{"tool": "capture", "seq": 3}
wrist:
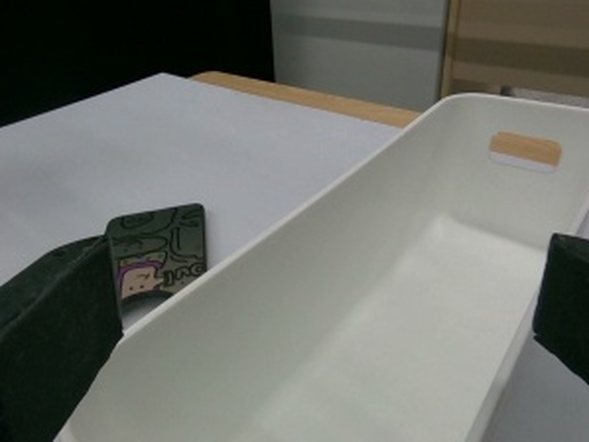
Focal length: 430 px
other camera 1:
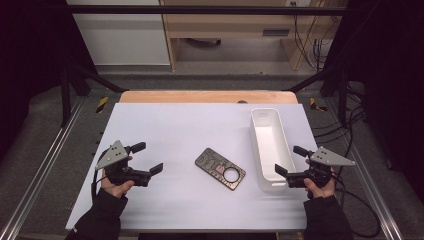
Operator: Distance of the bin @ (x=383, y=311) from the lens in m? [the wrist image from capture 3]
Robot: 0.250
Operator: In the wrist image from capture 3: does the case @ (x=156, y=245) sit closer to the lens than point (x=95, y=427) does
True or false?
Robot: False.
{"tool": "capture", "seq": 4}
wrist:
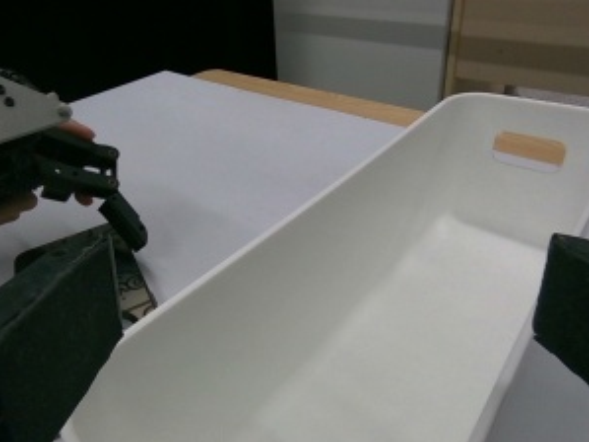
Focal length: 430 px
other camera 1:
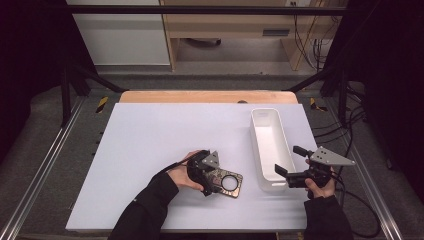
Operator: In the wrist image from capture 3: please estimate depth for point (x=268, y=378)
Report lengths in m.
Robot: 0.201
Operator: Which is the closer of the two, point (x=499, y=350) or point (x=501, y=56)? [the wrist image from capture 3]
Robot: point (x=499, y=350)
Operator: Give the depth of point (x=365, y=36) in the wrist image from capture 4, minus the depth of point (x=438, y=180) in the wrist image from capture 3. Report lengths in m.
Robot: 1.285
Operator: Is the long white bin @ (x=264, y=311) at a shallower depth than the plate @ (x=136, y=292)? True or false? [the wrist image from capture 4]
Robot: True.
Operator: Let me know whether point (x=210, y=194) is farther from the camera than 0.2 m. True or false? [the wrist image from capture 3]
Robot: True.
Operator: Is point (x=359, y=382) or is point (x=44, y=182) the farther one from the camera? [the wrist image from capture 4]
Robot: point (x=44, y=182)
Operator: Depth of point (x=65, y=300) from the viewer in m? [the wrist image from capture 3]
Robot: 0.074
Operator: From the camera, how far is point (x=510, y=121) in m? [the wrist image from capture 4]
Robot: 0.258
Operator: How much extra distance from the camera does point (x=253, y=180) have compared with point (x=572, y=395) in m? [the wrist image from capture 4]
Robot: 0.192
